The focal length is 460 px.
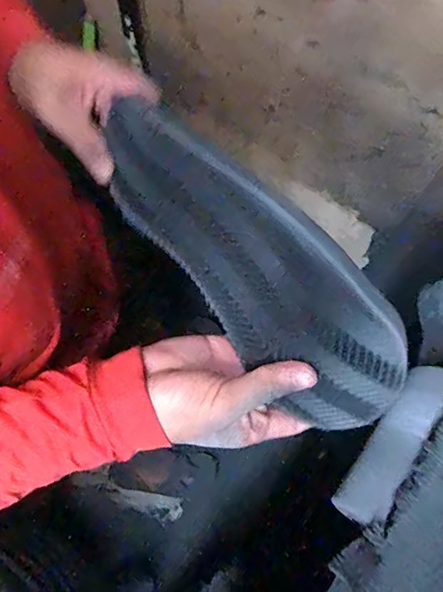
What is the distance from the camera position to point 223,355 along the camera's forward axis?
343 mm

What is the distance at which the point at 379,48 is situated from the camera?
2.163ft

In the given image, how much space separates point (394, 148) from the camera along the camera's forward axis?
776 millimetres

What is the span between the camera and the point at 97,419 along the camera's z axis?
29.5cm

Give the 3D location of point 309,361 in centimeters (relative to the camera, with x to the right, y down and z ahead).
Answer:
(5.5, 4.1, 29.1)

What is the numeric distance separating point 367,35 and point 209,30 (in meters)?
0.28

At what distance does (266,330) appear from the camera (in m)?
0.30

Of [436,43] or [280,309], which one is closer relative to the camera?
[280,309]

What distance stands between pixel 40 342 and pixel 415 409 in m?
0.29

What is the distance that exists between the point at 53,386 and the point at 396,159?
2.277 feet

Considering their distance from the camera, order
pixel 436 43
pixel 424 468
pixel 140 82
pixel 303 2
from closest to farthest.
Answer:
pixel 424 468, pixel 140 82, pixel 436 43, pixel 303 2

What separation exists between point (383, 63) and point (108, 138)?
51.3 cm

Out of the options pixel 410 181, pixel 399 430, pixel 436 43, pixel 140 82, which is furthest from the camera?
pixel 410 181

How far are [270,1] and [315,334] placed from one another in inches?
24.89

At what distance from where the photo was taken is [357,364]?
11.08 inches

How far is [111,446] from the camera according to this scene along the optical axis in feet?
0.96

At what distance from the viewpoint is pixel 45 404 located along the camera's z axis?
11.86 inches

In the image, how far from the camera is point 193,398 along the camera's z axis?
291 mm

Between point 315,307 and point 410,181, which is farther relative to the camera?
point 410,181

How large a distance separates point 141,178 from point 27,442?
192 millimetres

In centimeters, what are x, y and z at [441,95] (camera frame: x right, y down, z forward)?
(31.3, -28.3, 65.8)

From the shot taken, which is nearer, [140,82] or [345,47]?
[140,82]

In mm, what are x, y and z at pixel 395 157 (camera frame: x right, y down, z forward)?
(296, -234, 788)
